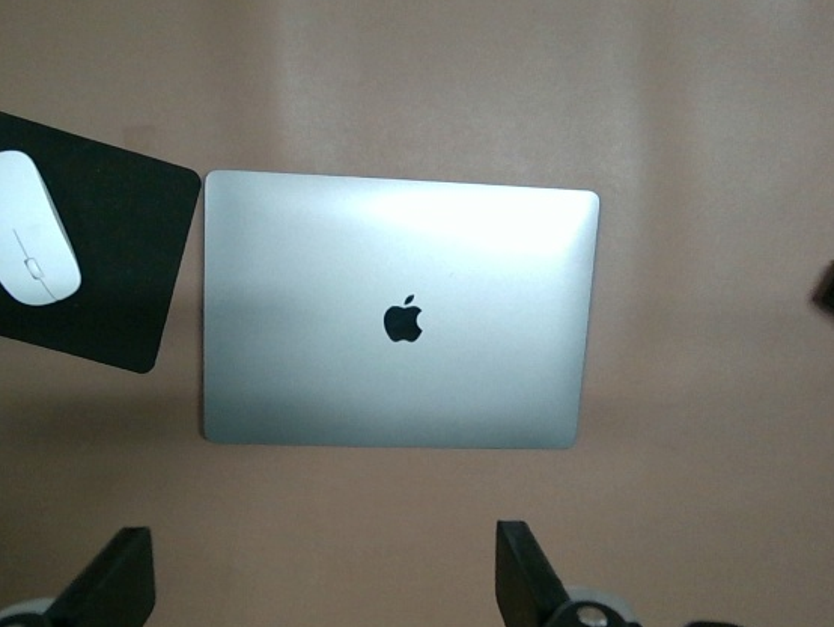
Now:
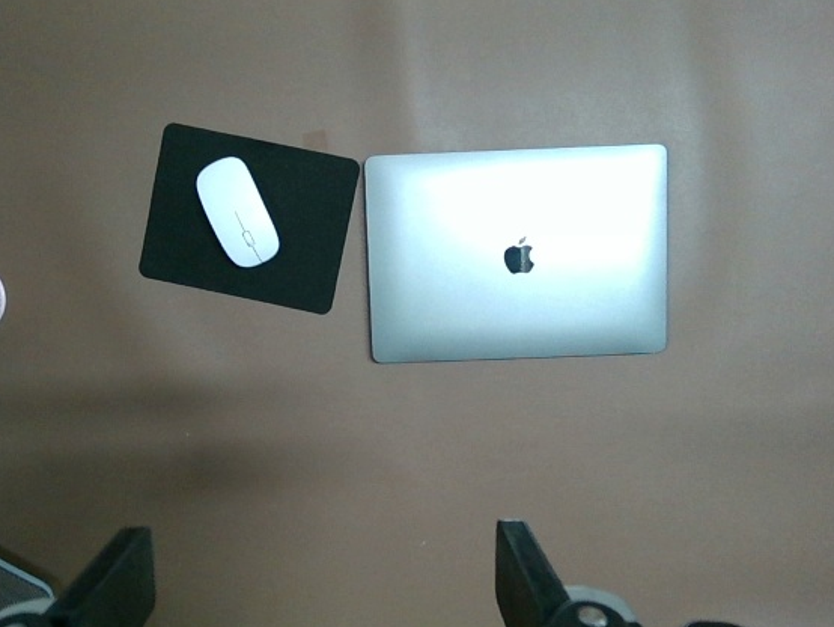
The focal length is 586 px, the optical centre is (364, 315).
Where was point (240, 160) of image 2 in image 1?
[27, 157]
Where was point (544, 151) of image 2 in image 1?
[446, 185]
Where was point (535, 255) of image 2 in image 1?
[424, 320]
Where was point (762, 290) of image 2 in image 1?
[693, 380]
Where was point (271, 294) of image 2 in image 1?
[69, 343]
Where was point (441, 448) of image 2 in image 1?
[289, 552]
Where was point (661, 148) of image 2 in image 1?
[593, 196]
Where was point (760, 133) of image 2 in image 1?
[712, 189]
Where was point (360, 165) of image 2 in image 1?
[201, 179]
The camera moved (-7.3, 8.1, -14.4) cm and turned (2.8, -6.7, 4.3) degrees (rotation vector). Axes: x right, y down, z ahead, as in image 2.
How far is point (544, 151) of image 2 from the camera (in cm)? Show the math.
Match in image 1: (446, 185)
Lens distortion: small
Corrected for the turn = (446, 185) rotated by (-2.8, 6.7, -4.3) degrees = (507, 204)
Disparity in y = 204 - 151 = 53 px
Pixels from centre = 204 - 315 = -111 px
Depth = (focal length * move down - pixels from centre * move ahead) / disparity = (586 * 8.1 - (-111) * (-14.4)) / 53 = (4746.6 - 1598.4) / 53 = 3148.2 / 53 = 59.4 cm
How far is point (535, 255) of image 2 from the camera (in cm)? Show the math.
Match in image 1: (424, 320)
Lens distortion: small
Corrected for the turn = (424, 320) rotated by (-2.8, 6.7, -4.3) degrees = (496, 342)
Disparity in y = 342 - 255 = 87 px
Pixels from centre = 342 - 315 = 27 px
Depth = (focal length * move down - pixels from centre * move ahead) / disparity = (586 * 8.1 - 27 * (-14.4)) / 87 = (4746.6 - (-388.8)) / 87 = 5135.4 / 87 = 59.0 cm
